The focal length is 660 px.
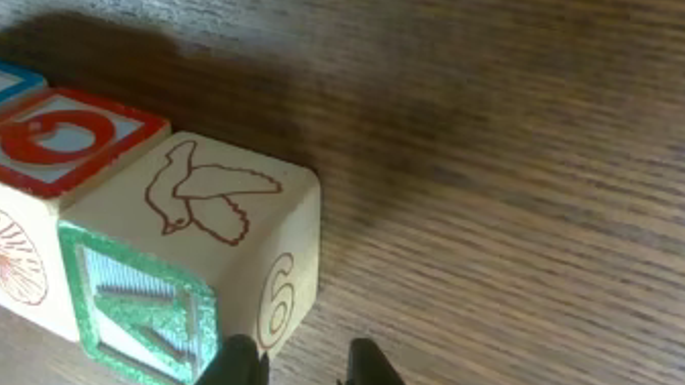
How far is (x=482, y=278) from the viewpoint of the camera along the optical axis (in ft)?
0.35

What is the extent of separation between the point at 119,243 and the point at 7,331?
0.12 metres

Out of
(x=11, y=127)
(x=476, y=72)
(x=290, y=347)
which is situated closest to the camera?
(x=476, y=72)

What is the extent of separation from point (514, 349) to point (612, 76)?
0.05 meters

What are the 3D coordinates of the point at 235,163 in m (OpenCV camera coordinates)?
(-0.018, -0.005, 0.110)

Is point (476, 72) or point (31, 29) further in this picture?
point (31, 29)

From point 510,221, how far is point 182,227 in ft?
0.16

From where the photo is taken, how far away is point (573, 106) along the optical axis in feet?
0.28

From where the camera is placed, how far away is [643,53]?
0.08 m

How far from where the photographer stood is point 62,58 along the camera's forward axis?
12.4cm

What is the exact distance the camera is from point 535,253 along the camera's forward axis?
0.10 m

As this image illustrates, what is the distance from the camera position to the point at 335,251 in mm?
118

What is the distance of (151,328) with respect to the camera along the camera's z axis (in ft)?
0.32

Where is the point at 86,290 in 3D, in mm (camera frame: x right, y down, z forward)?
(-40, 15, 102)

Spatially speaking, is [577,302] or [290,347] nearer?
[577,302]

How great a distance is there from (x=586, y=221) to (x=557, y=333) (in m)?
0.02

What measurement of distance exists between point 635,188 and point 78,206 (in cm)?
7.9

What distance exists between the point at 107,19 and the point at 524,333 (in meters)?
0.09

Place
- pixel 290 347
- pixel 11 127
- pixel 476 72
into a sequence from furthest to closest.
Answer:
pixel 290 347 > pixel 11 127 > pixel 476 72

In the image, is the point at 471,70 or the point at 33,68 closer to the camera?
the point at 471,70

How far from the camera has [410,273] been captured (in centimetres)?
11.2

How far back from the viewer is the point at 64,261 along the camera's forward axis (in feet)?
0.33

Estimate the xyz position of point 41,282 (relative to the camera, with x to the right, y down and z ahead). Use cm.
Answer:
(-4.9, 1.5, 10.7)
